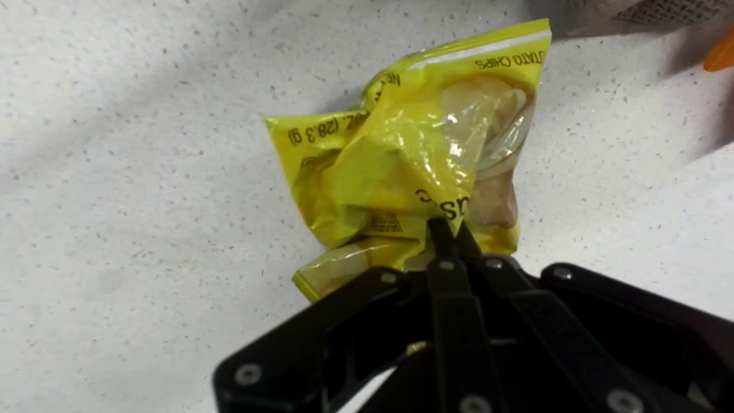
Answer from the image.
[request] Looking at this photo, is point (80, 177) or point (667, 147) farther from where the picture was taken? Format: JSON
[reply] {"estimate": "point (667, 147)"}
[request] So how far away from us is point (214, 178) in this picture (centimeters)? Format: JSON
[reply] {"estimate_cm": 22.5}
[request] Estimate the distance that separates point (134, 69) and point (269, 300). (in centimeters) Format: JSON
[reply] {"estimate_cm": 15.5}
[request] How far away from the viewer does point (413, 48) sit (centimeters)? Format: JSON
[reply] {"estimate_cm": 20.2}
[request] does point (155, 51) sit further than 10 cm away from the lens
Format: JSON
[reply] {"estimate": true}
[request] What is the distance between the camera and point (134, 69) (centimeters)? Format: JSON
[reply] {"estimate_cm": 19.2}
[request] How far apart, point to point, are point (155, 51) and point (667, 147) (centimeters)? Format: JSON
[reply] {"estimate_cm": 28.6}
